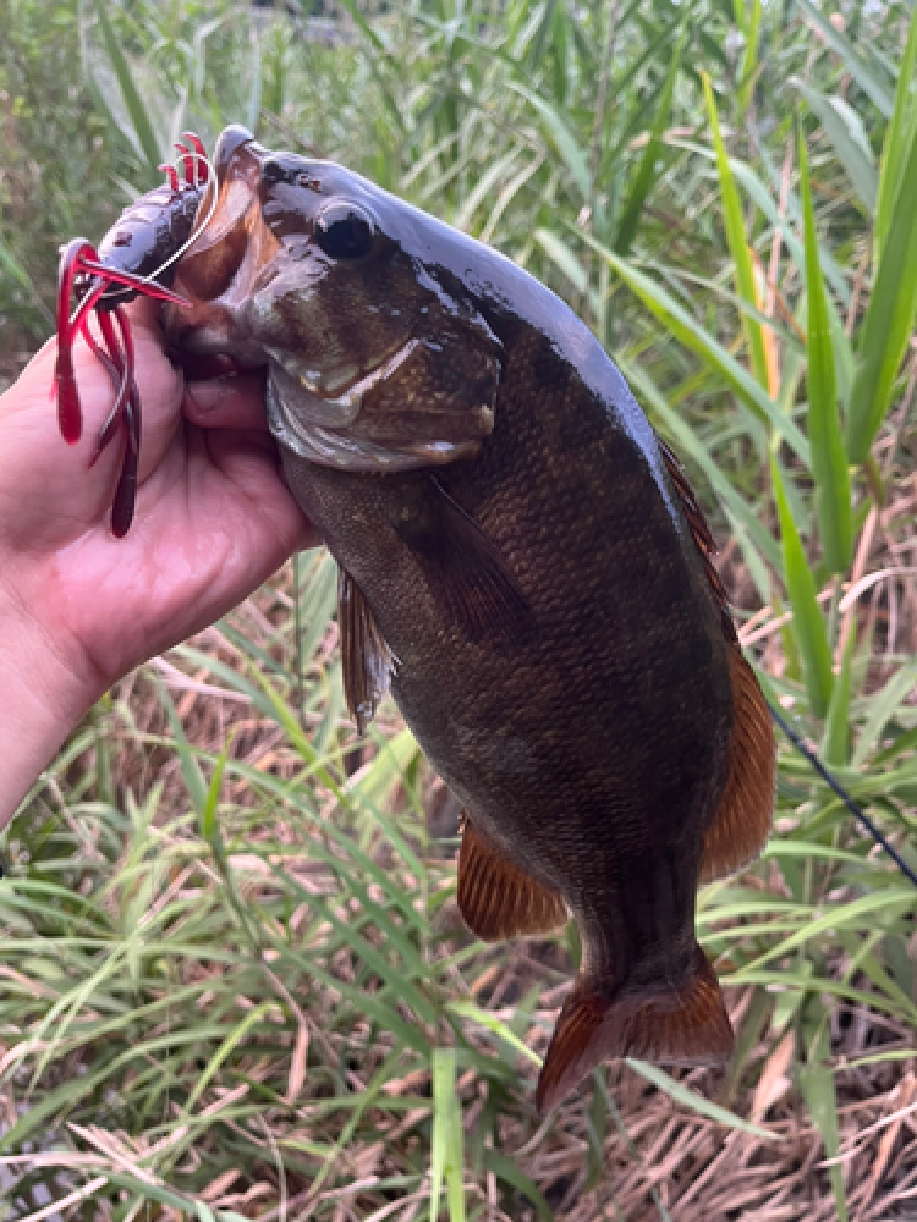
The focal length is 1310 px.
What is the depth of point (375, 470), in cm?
44.2
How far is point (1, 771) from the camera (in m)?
0.474
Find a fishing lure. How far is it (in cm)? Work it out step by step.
Pixel: (118, 284)
Opposite edges: (113, 529), (187, 133)
Span in pixels = sqrt((187 - 113)^2 + (529 - 133)^2) = 403 px
Physical span: about 13.0 cm
Distance = focal length * physical span / span in pixels = 1310 * 13.0 / 403 = 42.3 cm
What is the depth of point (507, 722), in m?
0.458
